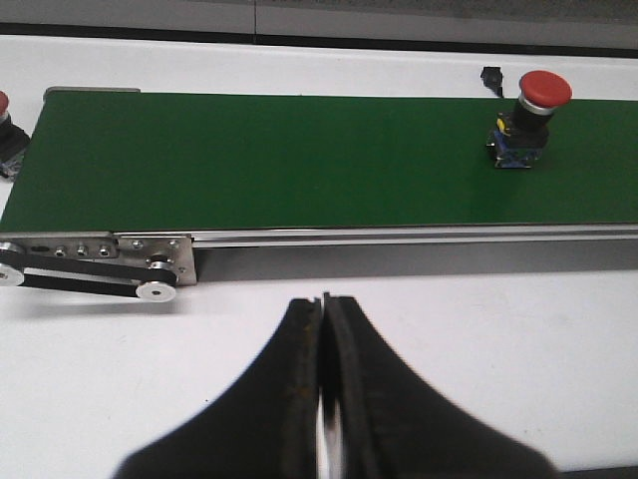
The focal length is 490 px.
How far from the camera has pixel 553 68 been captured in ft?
2.061

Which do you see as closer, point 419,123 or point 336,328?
point 336,328

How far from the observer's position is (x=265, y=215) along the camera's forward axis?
35.8 centimetres

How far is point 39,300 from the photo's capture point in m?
0.375

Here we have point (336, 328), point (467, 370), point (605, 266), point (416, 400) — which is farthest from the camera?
point (605, 266)

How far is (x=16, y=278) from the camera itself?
0.325 metres

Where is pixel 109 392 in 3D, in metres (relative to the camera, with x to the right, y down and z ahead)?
(-0.145, 0.121, 0.339)

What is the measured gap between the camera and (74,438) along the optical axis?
320 millimetres

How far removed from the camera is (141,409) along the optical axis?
33.5 centimetres

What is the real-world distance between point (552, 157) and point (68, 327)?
413 mm

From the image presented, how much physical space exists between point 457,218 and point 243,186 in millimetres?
164

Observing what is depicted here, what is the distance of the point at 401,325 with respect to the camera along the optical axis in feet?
1.287

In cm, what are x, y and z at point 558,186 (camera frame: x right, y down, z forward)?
(19.6, -2.6, 40.3)

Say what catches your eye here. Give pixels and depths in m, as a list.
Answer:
- white table (498,340): 0.392 m

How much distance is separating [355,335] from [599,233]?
0.363 m

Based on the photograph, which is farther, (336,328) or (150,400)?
(150,400)

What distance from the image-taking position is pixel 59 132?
1.277 feet

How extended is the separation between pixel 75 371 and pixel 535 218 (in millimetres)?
356
